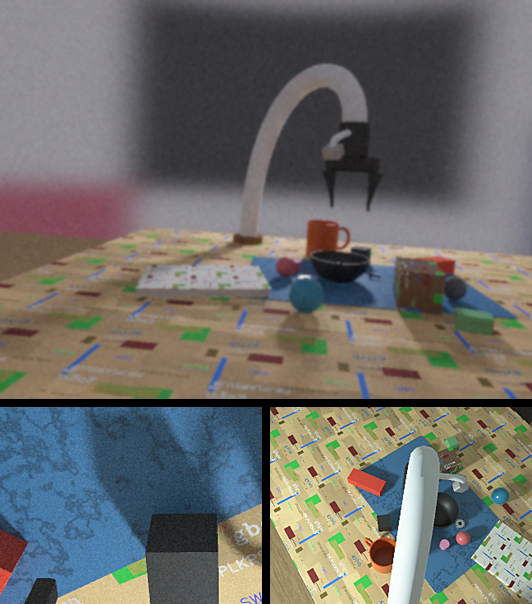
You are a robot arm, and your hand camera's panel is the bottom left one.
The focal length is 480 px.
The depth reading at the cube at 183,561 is twenty-six centimetres.
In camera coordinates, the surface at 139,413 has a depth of twenty-seven centimetres.
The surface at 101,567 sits thirty-three centimetres from the camera.
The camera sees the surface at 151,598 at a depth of twenty-eight centimetres.
